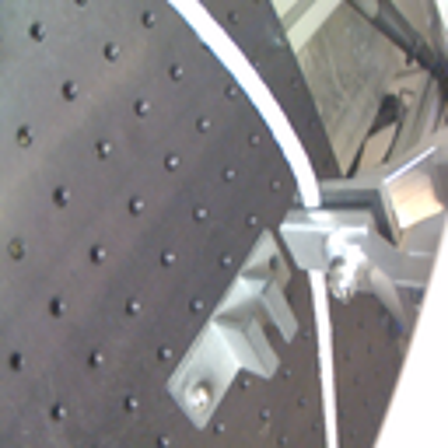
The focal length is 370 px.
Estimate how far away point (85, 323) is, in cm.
15.2
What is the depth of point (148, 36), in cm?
17.0
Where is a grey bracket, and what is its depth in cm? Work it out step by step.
Location: (232, 341)
Edges: (210, 315), (278, 359)
Size in the image = sqrt((278 - 210)^2 + (359 - 315)^2) = 81 px
Real size: about 3.8 cm
Distance = focal length * real size / size in the image = 370 * 3.8 / 81 = 17.4 cm
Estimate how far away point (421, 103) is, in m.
0.430
